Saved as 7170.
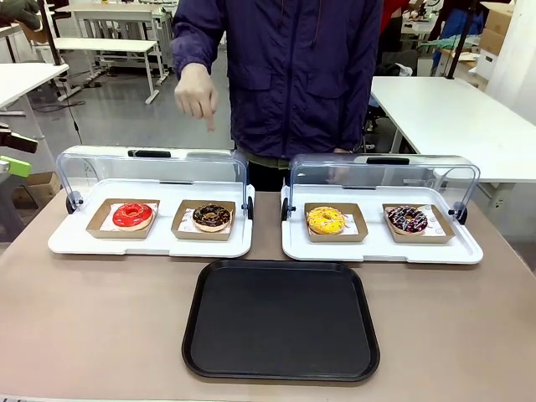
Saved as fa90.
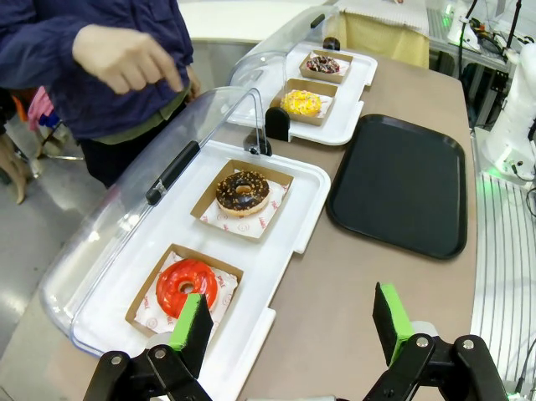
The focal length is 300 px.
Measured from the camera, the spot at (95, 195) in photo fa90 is 1819 mm away.
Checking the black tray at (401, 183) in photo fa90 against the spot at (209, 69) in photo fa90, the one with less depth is the black tray at (401, 183) in photo fa90.
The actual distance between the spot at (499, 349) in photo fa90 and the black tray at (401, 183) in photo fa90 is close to 406 mm.
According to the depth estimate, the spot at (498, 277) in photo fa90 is 519 mm from the camera.
